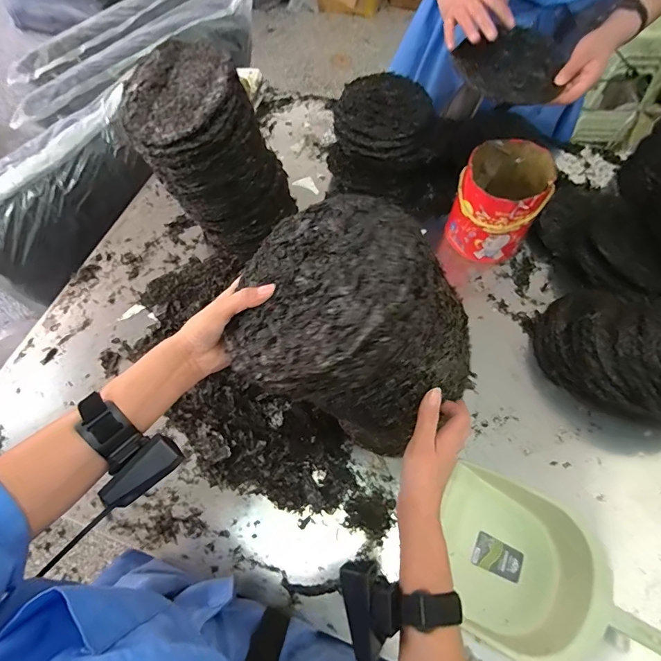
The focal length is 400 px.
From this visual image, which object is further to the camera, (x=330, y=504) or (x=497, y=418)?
(x=497, y=418)

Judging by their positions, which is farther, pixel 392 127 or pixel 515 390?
pixel 392 127

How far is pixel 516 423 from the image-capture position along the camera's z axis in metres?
0.71

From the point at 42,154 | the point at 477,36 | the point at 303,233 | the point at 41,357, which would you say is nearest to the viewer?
the point at 303,233

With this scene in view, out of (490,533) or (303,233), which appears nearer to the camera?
(303,233)

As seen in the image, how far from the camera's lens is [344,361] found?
0.30m

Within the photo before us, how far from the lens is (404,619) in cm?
32.7

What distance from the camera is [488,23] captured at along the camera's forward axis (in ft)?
2.27

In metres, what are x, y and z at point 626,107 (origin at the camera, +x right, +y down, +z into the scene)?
(1.372, -1.037, 1.850)

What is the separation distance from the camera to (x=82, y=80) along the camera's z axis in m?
1.18

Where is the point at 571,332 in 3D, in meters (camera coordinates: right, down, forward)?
(0.428, 0.003, 0.706)

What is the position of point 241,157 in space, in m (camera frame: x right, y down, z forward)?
(-0.153, -0.298, 0.687)

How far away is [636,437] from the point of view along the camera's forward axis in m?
0.69

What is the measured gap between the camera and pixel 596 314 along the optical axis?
26.93 inches

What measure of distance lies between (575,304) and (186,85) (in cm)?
76.5

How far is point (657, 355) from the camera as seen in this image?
1.986 feet

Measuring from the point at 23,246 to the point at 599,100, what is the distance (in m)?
2.43

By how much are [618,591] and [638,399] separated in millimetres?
289

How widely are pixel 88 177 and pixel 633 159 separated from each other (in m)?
1.33

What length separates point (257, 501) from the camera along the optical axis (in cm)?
66.3

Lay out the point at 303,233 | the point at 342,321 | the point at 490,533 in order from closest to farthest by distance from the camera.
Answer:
the point at 342,321 < the point at 303,233 < the point at 490,533

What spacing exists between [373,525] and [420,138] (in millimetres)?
755

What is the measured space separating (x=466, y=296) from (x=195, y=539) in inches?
26.57
